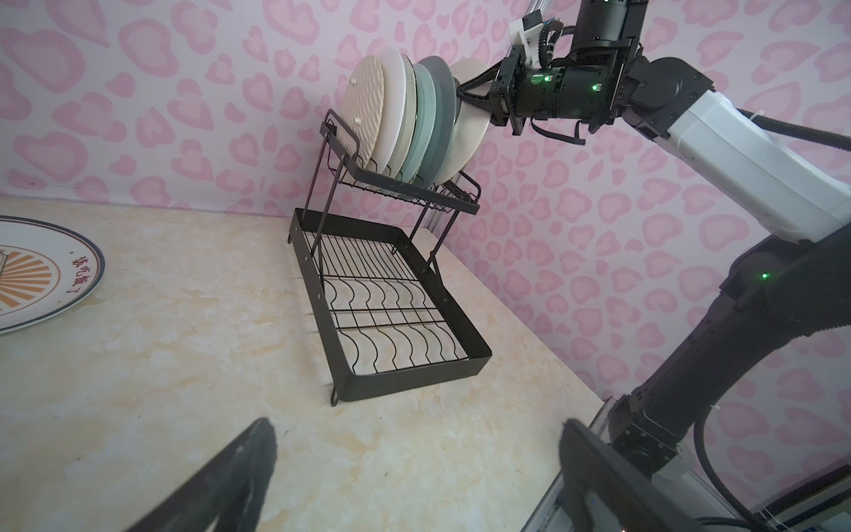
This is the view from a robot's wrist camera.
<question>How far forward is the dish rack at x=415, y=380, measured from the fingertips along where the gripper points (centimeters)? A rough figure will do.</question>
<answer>26 centimeters</answer>
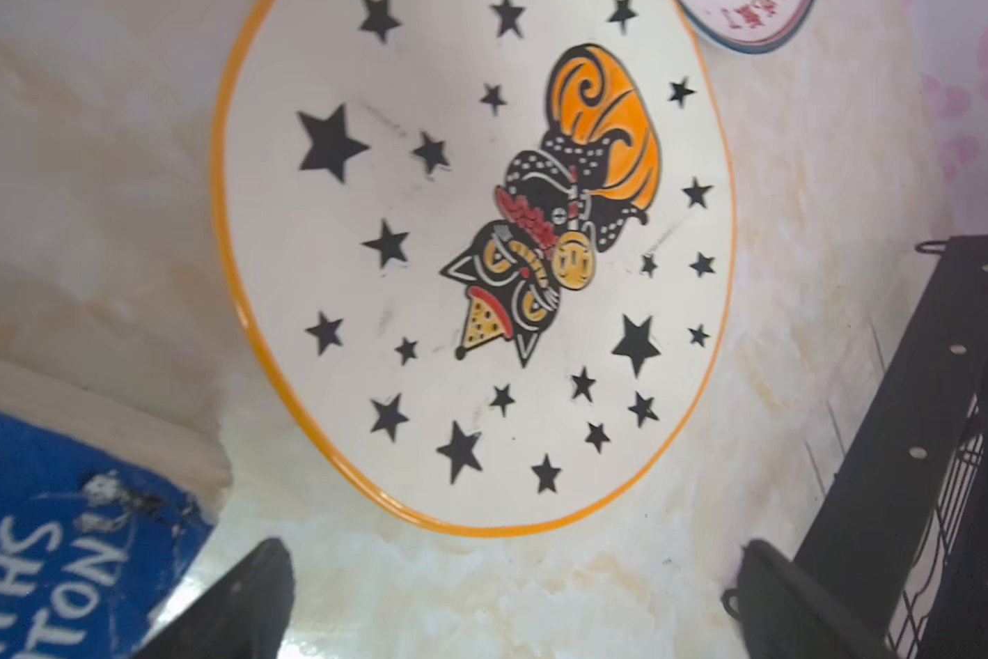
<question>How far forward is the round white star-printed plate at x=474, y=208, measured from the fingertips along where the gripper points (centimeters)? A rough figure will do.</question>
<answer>11 centimeters</answer>
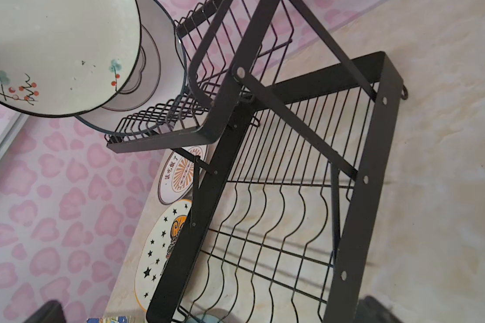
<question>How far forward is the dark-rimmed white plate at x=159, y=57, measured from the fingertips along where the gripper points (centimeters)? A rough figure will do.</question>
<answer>40 centimeters</answer>
